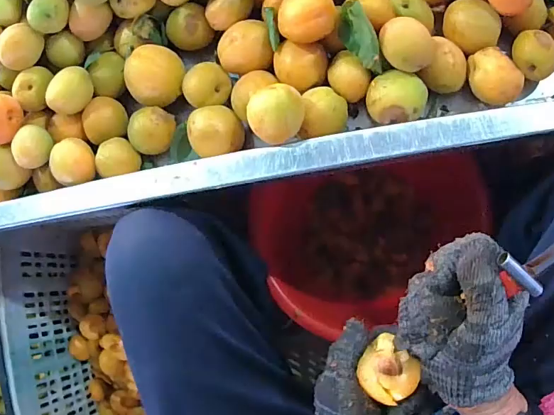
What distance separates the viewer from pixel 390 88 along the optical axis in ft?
1.110

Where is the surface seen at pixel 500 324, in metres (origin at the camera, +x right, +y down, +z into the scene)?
(0.133, 0.072, 0.232)

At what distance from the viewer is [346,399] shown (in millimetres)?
297

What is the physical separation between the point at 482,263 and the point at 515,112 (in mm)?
157

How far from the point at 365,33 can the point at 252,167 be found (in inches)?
5.51

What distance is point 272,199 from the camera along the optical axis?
1.928 feet

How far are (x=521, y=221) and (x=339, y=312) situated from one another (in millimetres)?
296

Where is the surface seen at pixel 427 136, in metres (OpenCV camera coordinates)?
(0.116, -0.055, 0.322)

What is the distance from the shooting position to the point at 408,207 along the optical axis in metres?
0.749

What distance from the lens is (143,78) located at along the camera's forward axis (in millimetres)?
377

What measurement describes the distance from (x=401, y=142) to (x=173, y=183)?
0.185m

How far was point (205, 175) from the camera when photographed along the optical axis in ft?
1.139

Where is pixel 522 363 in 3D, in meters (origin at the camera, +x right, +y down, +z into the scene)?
(0.208, 0.138, 0.318)

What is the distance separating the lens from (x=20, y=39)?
0.353m

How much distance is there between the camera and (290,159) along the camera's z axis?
338 millimetres

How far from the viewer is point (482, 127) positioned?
0.315 m
